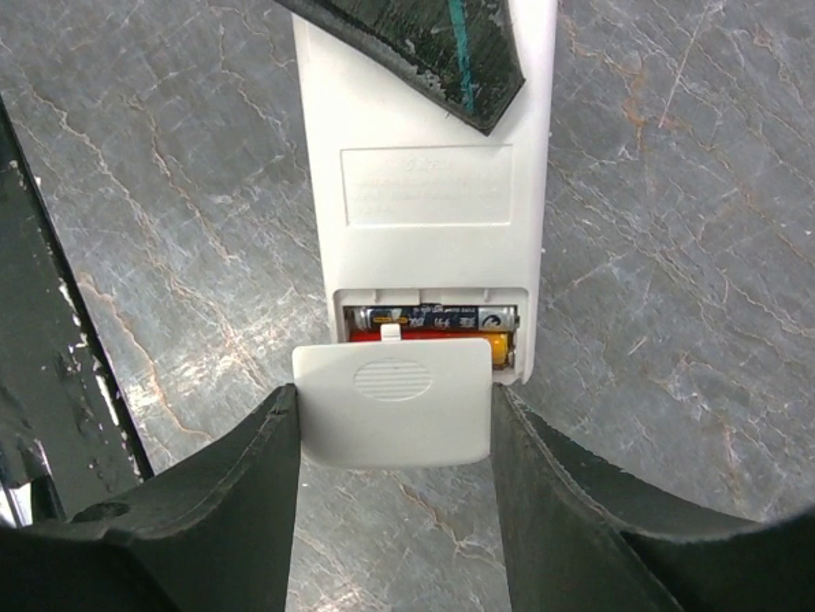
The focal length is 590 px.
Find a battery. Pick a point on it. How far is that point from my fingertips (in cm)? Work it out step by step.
Where the fingertips would meet: pixel (397, 398), depth ≈ 14.9 cm
Battery: pixel (432, 315), depth ≈ 14.8 cm
Ahead = object depth - fingertip depth = 14.8 - 14.9 = -0.1 cm
Right of the fingertips ≈ 0.9 cm
Down from the fingertips ≈ -2.1 cm
Straight-line distance = sqrt(ahead^2 + right^2 + down^2) = sqrt((-0.1)^2 + 0.9^2 + (-2.1)^2) = 2.3 cm
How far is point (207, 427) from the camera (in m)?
0.285
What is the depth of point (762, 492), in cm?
27.5
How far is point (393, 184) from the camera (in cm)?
13.2
